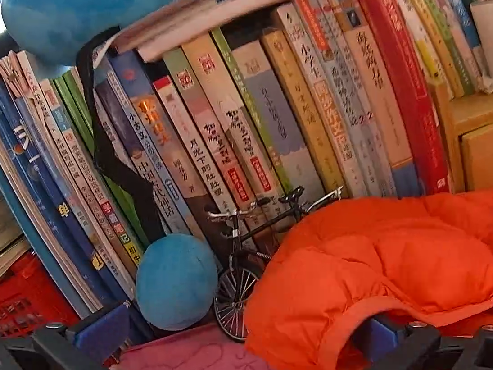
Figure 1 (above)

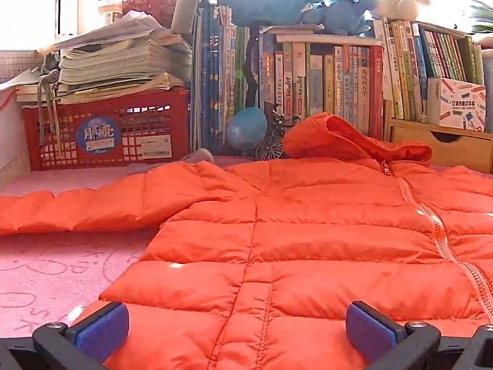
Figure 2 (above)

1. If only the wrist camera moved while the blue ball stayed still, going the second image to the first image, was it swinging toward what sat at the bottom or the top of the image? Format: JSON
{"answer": "the top"}
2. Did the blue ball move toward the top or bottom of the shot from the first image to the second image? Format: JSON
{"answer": "top"}
